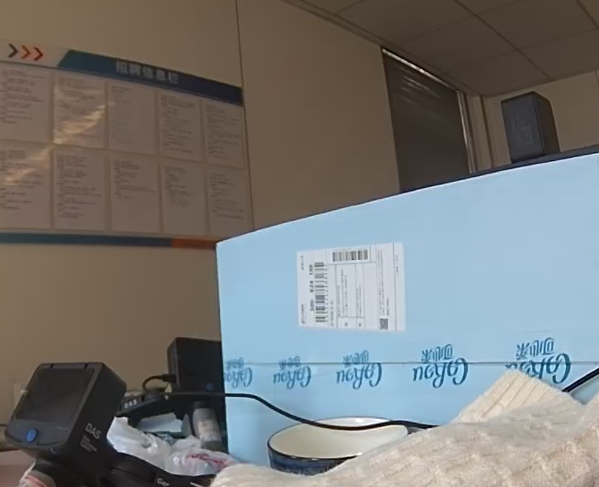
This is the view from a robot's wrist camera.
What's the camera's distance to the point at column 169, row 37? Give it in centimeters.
approximately 253.0 cm

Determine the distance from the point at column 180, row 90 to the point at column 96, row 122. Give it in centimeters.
approximately 46.5 cm

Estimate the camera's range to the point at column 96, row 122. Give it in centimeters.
approximately 220.4 cm

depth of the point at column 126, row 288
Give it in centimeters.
approximately 217.6 cm

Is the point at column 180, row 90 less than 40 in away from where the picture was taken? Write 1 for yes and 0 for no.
0

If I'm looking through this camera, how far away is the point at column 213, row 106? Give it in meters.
approximately 2.648 m

